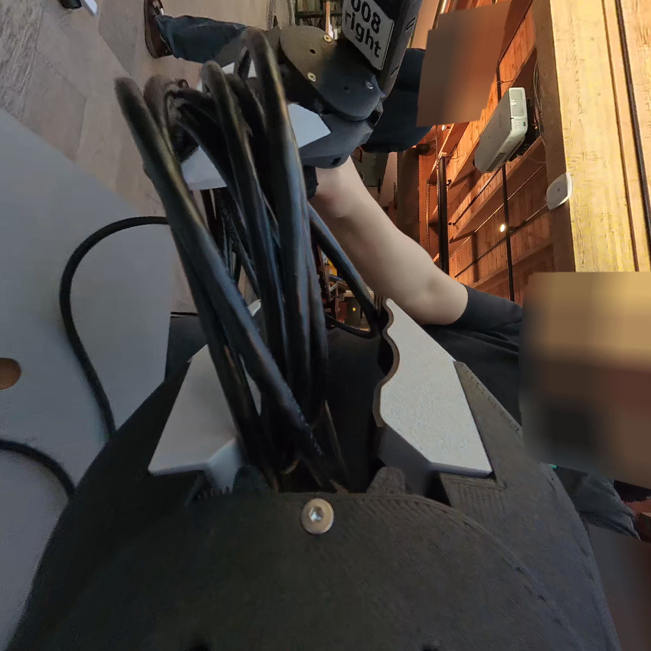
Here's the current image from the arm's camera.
The nearer to the camera, of the spot at pixel [323, 81] and the spot at pixel [285, 364], is the spot at pixel [285, 364].
From the lens, the spot at pixel [184, 291] is about 163.7 cm away.
Between the spot at pixel [287, 149] and the spot at pixel [253, 83], the object deeper in the scene is the spot at pixel [253, 83].
In the comparison between the spot at pixel [515, 213] and the spot at pixel [207, 148], the closer to the camera is the spot at pixel [207, 148].
The distance of the spot at pixel [207, 148] from the spot at pixel [285, 364] is about 7.1 cm.
A straight line from the spot at pixel [515, 213] to the spot at pixel [287, 149] would be 514.6 cm long.
Measured in 3D, the distance from the spot at pixel [253, 83] to the spot at pixel [184, 291] is 169.8 cm.
